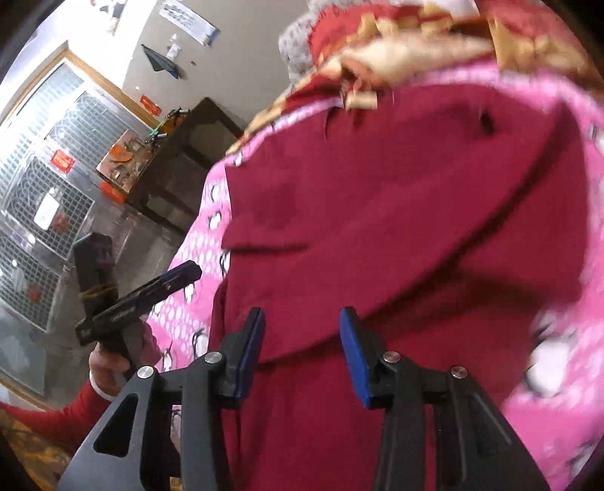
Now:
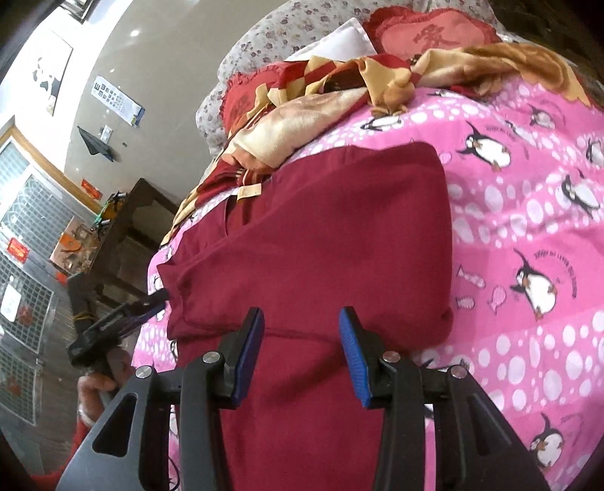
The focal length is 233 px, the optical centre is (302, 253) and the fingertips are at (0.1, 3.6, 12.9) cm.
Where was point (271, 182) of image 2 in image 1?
[390, 100]
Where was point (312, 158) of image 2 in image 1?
[444, 87]
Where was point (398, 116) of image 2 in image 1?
[528, 78]
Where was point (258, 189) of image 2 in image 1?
[374, 103]
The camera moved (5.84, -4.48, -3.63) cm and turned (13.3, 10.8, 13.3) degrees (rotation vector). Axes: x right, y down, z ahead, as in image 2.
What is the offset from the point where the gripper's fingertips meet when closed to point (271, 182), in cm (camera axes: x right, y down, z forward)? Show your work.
Match in image 1: (390, 100)
Lens distortion: too large to triangulate
Depth: about 28.2 cm
Right of the camera: about -3.9 cm
Down from the camera: about -9.0 cm
Offset = (right, down, depth) - fingertips = (-3.9, -9.0, 28.2) - (0.1, 3.6, 12.9) = (-4.0, -12.6, 15.3) cm
If I closed now, would that point be between the fingertips? no
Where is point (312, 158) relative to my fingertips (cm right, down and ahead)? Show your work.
Match in image 1: (444, 87)
Lens distortion: too large to triangulate
Depth: about 24.0 cm
Right of the camera: about 1.1 cm
Down from the camera: about -10.4 cm
Offset = (right, down, depth) - fingertips = (1.1, -10.4, 24.0) - (0.1, 3.6, 12.9) = (1.0, -14.0, 11.1) cm
If I closed now, would that point be between the fingertips? no
